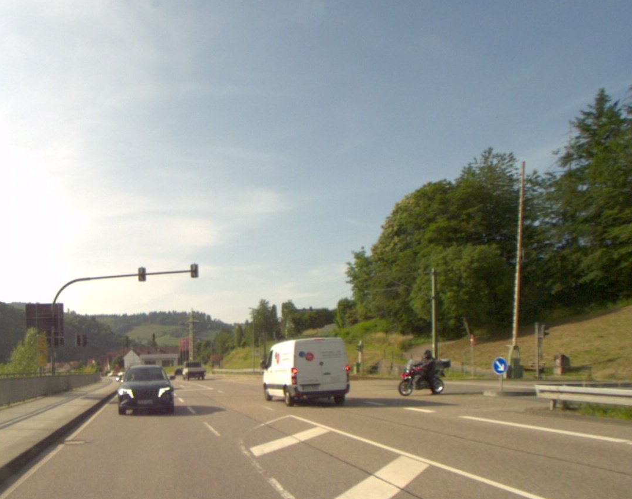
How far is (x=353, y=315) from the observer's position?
8499cm

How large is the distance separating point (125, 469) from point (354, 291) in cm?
6500

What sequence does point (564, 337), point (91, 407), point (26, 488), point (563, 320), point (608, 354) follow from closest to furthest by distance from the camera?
point (26, 488), point (91, 407), point (608, 354), point (564, 337), point (563, 320)

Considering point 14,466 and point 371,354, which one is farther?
point 371,354

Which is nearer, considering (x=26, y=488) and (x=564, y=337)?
(x=26, y=488)

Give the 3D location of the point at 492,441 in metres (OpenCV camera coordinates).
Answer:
(3.00, 3.45, 10.52)

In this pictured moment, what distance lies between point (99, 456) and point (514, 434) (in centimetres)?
807

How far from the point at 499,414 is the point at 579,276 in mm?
50284

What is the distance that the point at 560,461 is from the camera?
8.81 m

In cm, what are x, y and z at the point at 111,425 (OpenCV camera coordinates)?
(-569, 482, 1398)

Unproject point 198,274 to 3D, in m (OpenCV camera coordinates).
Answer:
(-6.63, 1.16, 30.42)

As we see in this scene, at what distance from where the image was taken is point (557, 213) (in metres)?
59.1

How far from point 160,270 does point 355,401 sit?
1577cm

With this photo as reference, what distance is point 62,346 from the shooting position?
27.4 metres

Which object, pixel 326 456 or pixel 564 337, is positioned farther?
pixel 564 337

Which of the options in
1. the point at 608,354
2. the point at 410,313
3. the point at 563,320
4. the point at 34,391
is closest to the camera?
the point at 34,391

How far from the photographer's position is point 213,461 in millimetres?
8137

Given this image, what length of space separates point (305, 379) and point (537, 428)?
6.31 m

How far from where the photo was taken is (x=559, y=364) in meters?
38.8

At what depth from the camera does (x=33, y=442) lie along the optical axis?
365 inches

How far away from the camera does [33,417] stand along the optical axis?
45.0 ft

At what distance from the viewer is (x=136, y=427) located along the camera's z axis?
13.4 m

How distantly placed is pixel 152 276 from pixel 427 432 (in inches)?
872
